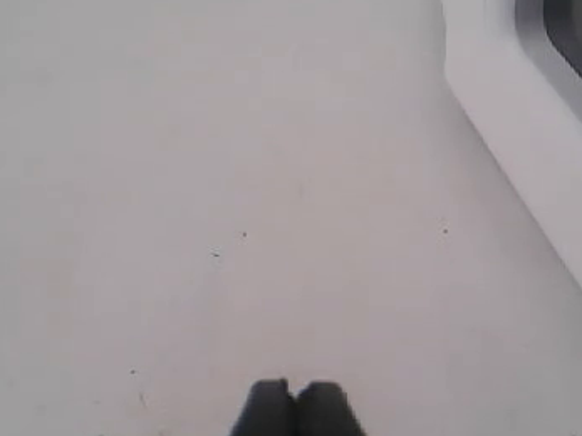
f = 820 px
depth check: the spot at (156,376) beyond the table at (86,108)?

No

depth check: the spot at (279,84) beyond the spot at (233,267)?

Yes

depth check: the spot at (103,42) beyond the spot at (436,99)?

Yes

